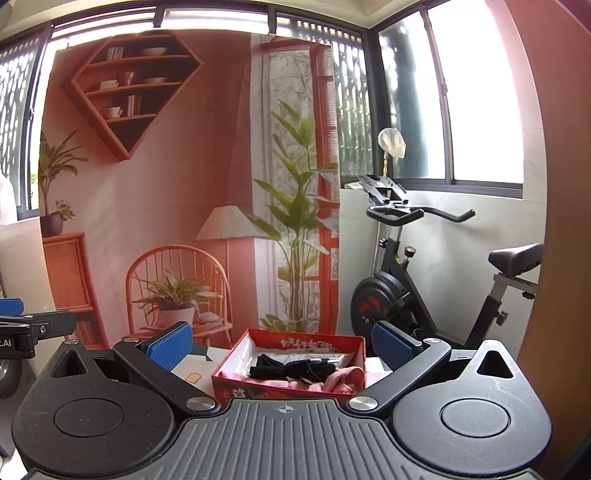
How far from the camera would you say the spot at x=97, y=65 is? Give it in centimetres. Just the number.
68.4
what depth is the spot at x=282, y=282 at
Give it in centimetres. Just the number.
114.5
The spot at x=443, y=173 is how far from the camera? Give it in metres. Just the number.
1.339
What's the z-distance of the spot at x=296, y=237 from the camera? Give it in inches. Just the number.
44.4
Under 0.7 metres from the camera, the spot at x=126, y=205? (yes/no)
No.
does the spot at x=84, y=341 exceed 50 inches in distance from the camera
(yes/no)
No.
